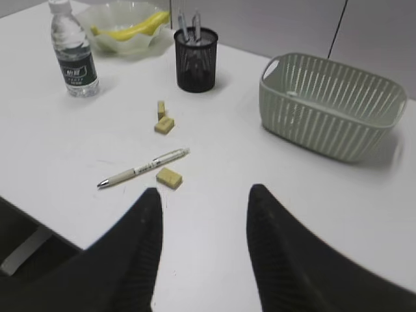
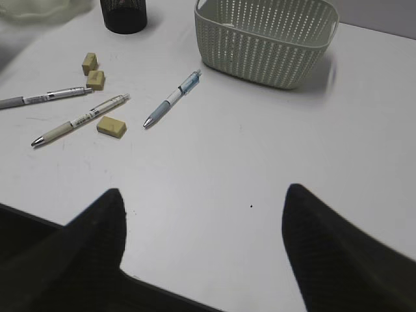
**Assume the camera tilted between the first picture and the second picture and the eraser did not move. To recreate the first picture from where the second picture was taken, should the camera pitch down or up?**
up

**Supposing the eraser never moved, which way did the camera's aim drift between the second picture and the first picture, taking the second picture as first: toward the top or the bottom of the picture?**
the top

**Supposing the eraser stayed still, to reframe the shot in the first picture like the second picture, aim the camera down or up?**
down

